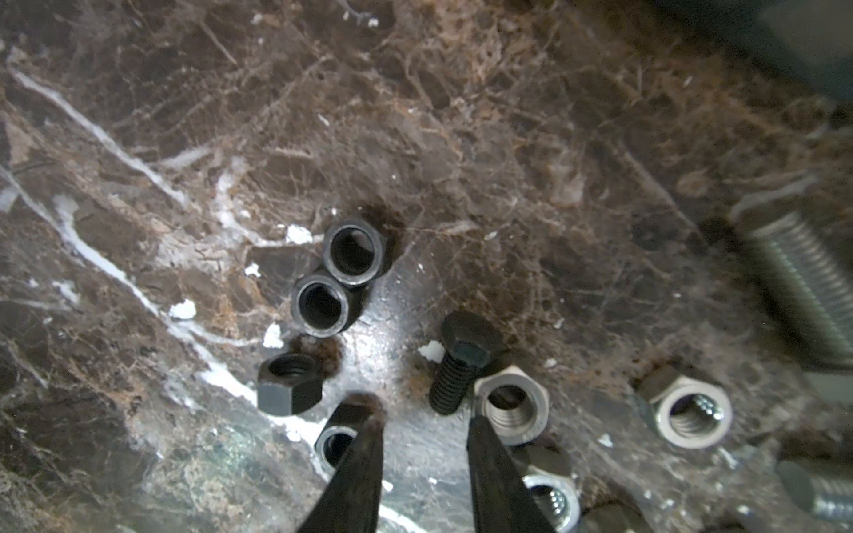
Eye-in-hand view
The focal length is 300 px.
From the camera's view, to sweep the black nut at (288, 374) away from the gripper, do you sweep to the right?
no
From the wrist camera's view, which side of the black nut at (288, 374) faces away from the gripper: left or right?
left
